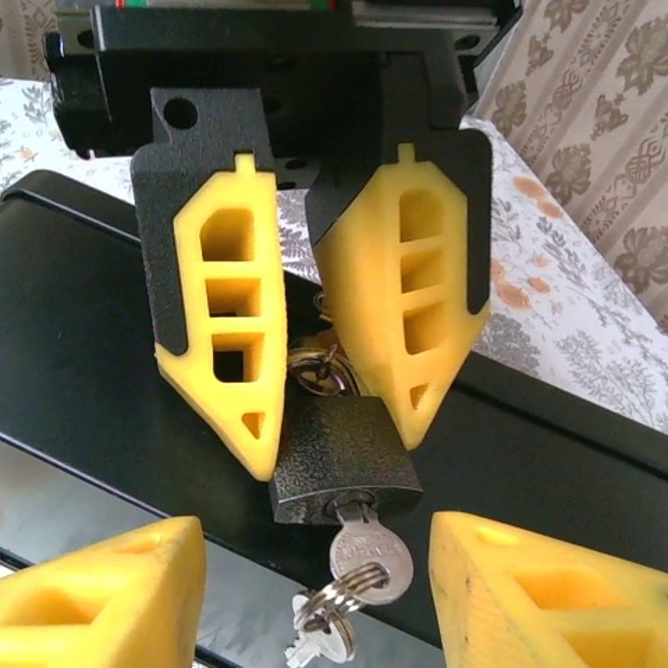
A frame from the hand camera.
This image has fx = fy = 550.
hey, could you tell me where the padlock is compared to the gripper's fingertips? i'd like x, y, z in mm, with the camera's axes being x right, y down, z forward.
(5, -8, 19)
